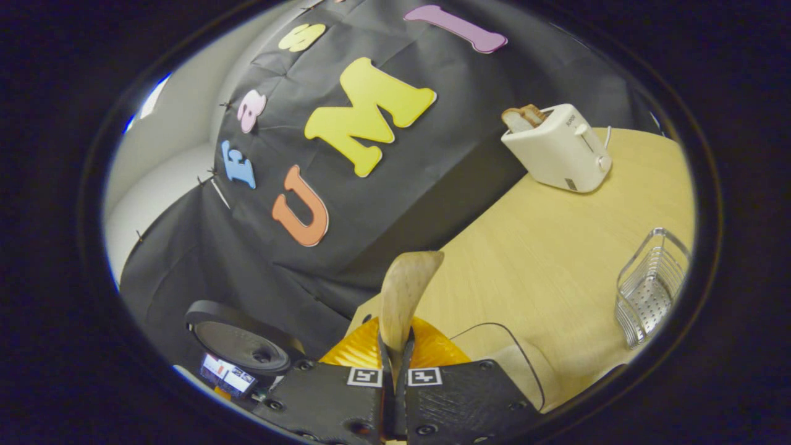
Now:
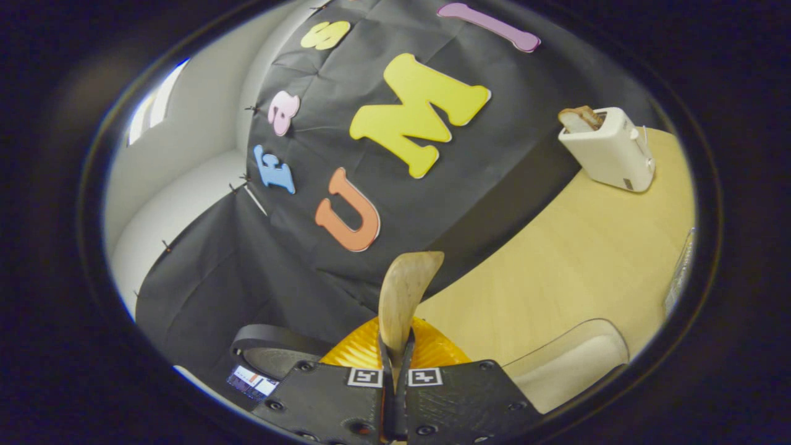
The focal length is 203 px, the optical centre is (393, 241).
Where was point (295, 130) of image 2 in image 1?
[259, 128]
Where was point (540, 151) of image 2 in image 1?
[482, 151]
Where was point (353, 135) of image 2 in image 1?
[307, 135]
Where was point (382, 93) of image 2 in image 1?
[337, 95]
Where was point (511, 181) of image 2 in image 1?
[451, 181]
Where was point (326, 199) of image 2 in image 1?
[282, 194]
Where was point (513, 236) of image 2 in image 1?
[455, 234]
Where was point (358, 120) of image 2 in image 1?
[312, 121]
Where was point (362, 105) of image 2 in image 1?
[317, 106]
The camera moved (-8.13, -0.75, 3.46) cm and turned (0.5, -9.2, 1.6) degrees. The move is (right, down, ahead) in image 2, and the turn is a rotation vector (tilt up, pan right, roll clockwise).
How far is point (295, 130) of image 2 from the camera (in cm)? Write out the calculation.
Same point in image 1: (259, 128)
Lens distortion: too large to triangulate
Depth ≈ 65.2 cm
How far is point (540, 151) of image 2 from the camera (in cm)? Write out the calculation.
Same point in image 1: (482, 151)
Lens distortion: too large to triangulate
Depth ≈ 38.3 cm
